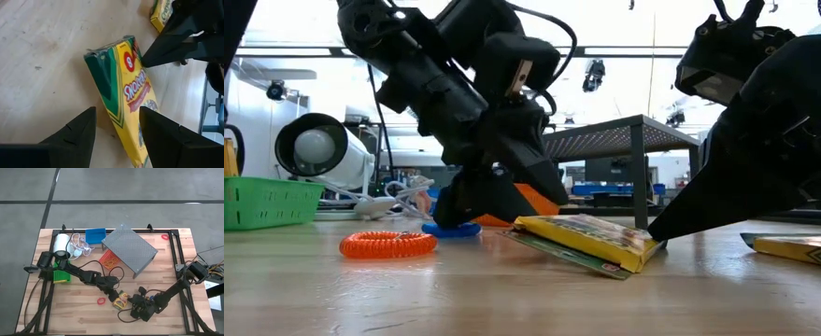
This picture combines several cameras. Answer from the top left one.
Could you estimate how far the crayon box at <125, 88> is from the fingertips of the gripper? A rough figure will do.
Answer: roughly 2 cm
